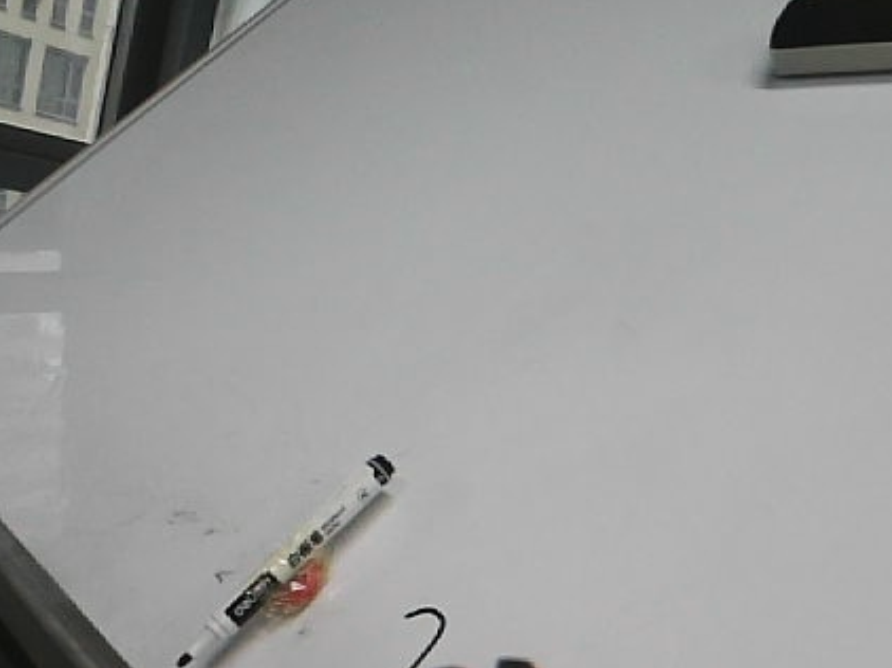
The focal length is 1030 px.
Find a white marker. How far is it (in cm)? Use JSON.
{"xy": [223, 624], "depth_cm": 47.9}
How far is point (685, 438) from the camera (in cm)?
48.0
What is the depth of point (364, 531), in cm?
51.8
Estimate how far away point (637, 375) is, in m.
0.517
